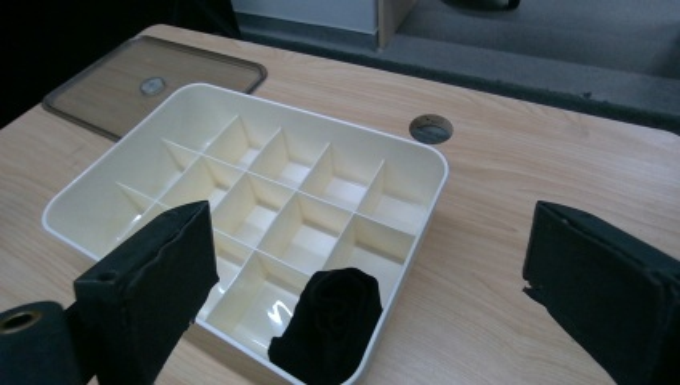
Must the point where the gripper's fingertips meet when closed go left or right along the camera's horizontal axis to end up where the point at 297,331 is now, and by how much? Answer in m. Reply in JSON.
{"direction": "left", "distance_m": 0.036}

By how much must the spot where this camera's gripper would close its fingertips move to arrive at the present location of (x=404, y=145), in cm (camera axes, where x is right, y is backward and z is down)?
(4.7, -17.9, -4.9)

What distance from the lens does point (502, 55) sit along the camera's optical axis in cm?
133.7

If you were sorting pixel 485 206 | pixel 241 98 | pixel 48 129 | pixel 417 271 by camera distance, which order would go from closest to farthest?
1. pixel 417 271
2. pixel 485 206
3. pixel 241 98
4. pixel 48 129

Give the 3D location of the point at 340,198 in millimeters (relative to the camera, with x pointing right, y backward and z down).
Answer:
(2, -353, 5)

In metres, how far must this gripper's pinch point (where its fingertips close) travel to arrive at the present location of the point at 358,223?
0.183

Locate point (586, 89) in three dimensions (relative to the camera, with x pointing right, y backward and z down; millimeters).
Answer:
(849, -1183, -358)

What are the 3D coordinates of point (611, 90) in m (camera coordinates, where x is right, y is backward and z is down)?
(0.920, -1.161, -0.346)

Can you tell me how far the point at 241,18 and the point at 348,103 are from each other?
145.9cm

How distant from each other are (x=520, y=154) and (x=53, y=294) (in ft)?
1.584

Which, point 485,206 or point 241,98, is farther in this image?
point 241,98

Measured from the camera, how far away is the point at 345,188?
0.359m

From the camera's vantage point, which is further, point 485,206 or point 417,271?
point 485,206

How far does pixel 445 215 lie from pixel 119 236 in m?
0.329

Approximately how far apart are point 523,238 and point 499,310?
7.3cm

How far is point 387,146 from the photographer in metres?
0.302

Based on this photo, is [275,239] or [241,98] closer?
[275,239]

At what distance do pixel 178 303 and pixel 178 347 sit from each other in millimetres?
257

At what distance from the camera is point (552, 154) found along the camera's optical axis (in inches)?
14.19

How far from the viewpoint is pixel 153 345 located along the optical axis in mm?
65

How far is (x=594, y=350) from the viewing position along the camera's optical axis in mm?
69

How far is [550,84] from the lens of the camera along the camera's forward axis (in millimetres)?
1214

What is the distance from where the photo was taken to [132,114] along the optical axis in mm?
477

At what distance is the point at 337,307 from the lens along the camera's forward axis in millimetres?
221

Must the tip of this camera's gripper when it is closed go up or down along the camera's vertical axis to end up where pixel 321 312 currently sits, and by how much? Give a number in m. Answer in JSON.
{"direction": "down", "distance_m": 0.068}

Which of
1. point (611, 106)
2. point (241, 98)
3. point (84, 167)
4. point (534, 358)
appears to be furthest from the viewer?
point (611, 106)

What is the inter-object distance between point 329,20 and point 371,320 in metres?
1.480
